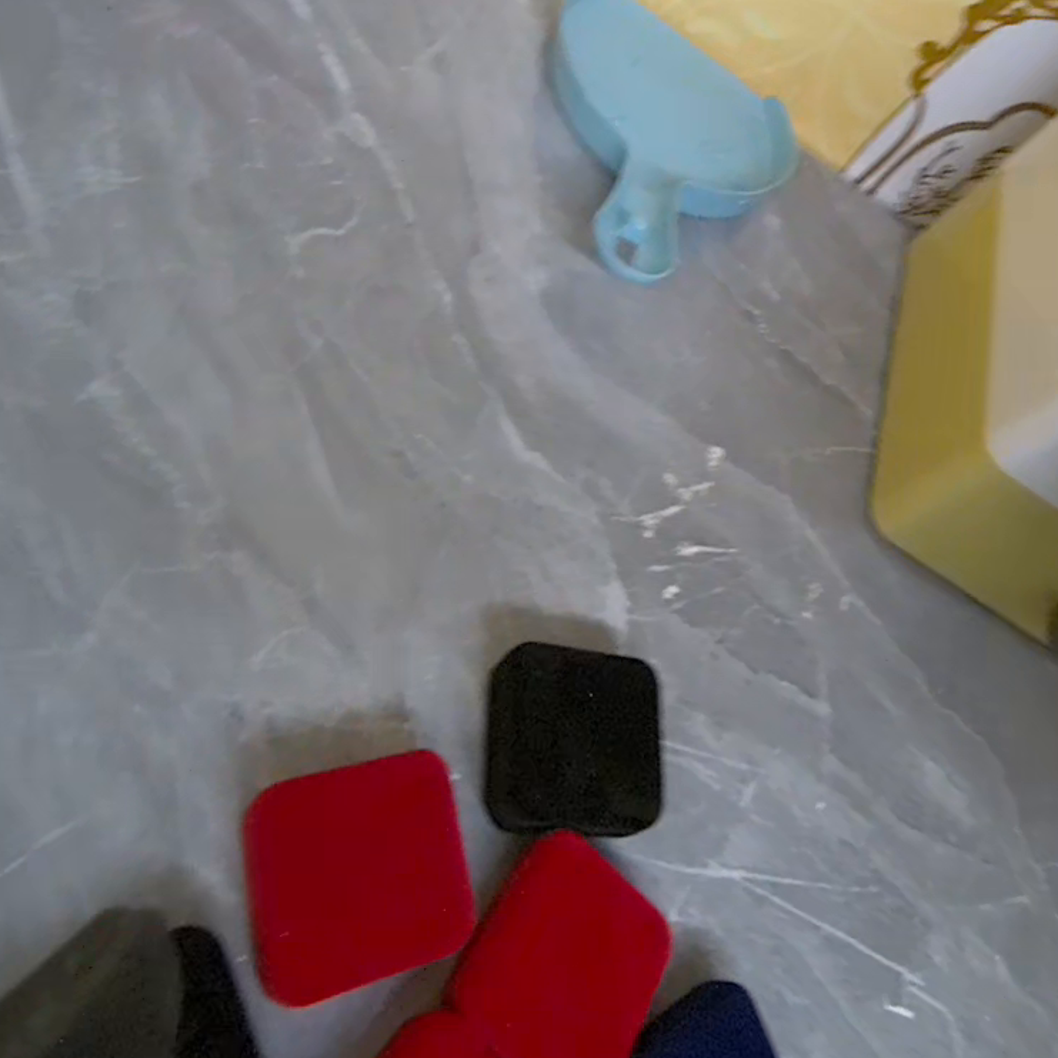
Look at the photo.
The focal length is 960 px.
[request] What gripper opening do I need for the red box?
[reply] 0.060m.
[request] Say the depth of the red box.
[reply] 0.267m.
